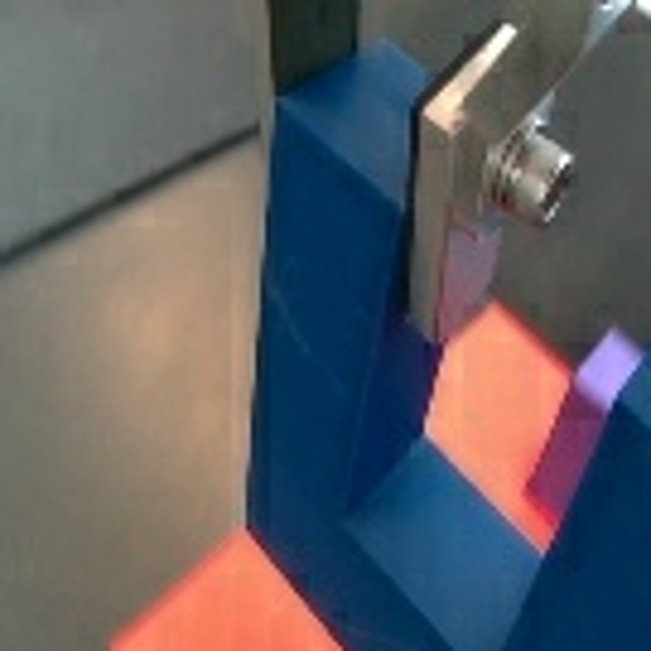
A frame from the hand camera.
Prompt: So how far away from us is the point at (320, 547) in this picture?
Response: about 0.177 m

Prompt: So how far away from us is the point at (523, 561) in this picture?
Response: about 0.171 m

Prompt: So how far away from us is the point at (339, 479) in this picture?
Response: about 0.164 m

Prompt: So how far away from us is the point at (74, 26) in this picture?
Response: about 0.462 m

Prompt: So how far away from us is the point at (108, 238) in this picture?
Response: about 0.451 m

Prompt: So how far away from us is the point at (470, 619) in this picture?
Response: about 0.160 m

